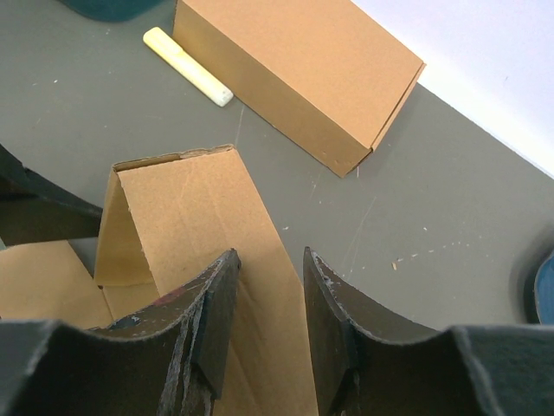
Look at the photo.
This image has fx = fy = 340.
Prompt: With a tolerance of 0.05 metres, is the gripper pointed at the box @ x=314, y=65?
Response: no

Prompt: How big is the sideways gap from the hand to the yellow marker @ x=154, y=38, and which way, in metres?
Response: 0.132 metres left

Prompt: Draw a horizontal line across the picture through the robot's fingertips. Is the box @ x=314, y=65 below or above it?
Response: above

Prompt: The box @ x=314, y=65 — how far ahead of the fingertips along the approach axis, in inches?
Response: 11.1 inches

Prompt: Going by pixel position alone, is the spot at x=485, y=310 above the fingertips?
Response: no

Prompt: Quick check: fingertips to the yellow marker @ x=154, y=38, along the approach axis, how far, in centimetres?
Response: 30.7 centimetres

